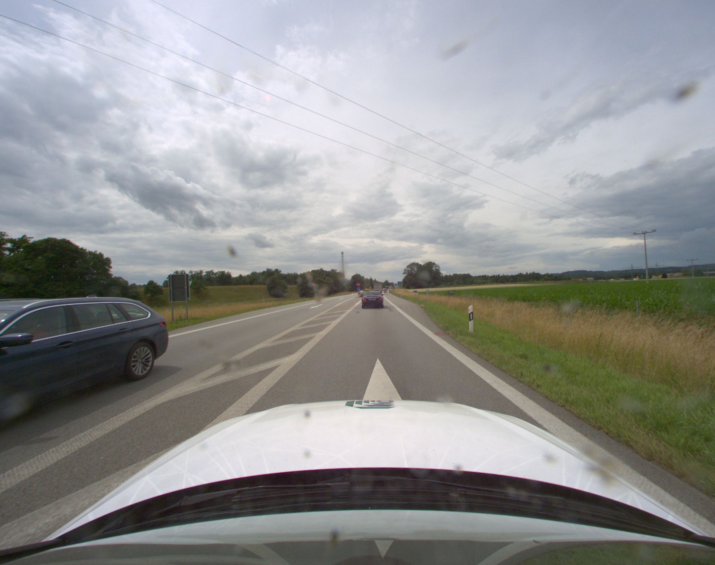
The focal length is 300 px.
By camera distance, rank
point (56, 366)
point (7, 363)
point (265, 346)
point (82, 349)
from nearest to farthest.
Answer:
point (7, 363), point (56, 366), point (82, 349), point (265, 346)

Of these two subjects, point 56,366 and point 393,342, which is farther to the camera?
point 393,342

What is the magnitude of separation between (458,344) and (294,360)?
4.38 meters

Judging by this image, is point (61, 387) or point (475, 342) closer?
point (61, 387)

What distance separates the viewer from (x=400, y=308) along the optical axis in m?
22.8

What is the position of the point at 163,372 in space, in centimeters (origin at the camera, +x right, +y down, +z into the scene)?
(-374, 172, 581)

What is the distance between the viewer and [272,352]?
24.0 ft

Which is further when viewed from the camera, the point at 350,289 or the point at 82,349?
the point at 350,289

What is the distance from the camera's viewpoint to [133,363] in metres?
5.25

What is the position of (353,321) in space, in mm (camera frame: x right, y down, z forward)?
(-193, 1874, 14392)

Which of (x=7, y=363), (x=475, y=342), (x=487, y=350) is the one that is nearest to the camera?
(x=7, y=363)

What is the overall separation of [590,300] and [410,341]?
47.5 ft

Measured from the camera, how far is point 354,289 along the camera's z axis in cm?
6173

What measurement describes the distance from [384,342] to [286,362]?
3.05 meters

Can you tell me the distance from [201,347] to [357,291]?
5284 centimetres

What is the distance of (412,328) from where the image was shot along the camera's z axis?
11305 millimetres

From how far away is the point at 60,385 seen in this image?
4.07 meters

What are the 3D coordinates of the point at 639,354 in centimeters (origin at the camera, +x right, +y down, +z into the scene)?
(532, 134, 541)

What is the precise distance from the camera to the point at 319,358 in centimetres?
669

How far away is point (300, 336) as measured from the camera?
981 centimetres

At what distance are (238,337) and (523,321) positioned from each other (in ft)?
34.1

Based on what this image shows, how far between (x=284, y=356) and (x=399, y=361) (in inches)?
103

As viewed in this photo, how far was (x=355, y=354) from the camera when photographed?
22.8ft
